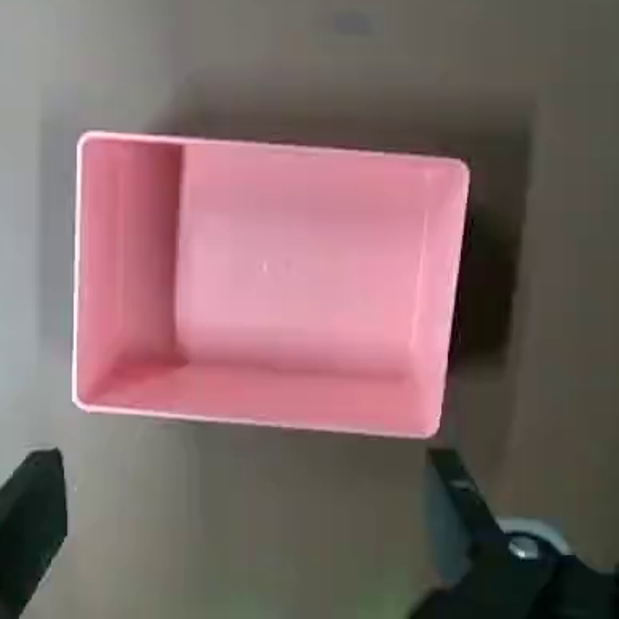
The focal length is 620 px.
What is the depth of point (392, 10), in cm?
58.0
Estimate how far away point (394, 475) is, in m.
0.649
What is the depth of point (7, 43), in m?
0.597
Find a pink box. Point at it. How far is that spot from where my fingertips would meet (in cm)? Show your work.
Where the fingertips would meet: at (249, 454), depth ≈ 15.6 cm
Pink box: at (266, 283), depth ≈ 61.9 cm
Ahead = object depth - fingertip depth = 61.9 - 15.6 = 46.3 cm
Right of the fingertips ≈ -0.9 cm
Down from the fingertips ≈ -0.9 cm
Total distance = sqrt(ahead^2 + right^2 + down^2) = sqrt(46.3^2 + (-0.9)^2 + (-0.9)^2) = 46.3 cm
